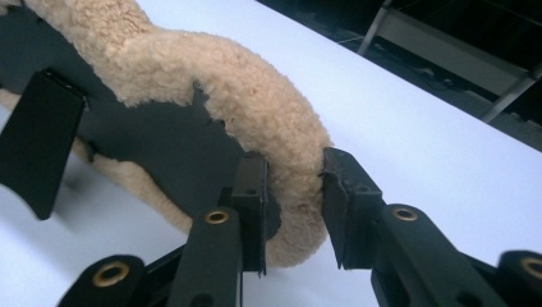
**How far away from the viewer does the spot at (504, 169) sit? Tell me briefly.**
Maybe 12.9 inches.

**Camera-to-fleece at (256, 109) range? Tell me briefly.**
About 3.7 inches.

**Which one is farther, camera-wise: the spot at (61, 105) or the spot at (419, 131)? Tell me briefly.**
Farther: the spot at (419, 131)

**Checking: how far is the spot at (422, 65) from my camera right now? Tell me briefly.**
85.2 inches from the camera.

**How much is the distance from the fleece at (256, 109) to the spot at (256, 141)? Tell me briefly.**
About 0.4 inches apart.

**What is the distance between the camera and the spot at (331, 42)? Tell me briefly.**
Approximately 16.0 inches.

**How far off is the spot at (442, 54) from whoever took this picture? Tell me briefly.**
It's roughly 59.3 inches from the lens.

